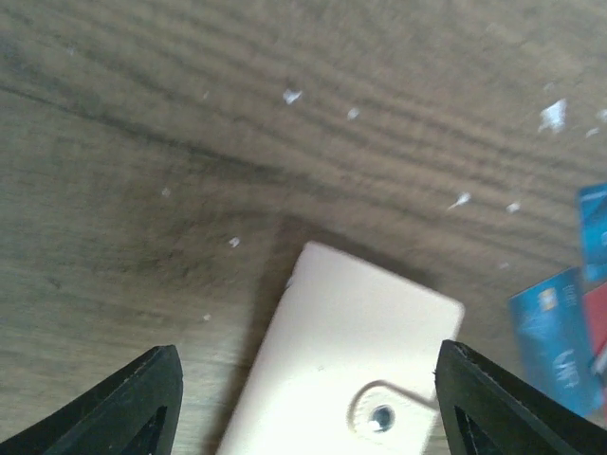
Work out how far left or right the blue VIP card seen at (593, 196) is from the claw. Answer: Just about 16.3 centimetres right.
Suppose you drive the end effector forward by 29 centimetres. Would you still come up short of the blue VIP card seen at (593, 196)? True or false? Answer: false
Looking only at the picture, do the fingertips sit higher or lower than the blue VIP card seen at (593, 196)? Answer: In the picture, the fingertips appear lower than the blue VIP card seen at (593, 196).
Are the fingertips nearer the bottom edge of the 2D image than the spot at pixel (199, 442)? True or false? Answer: False.
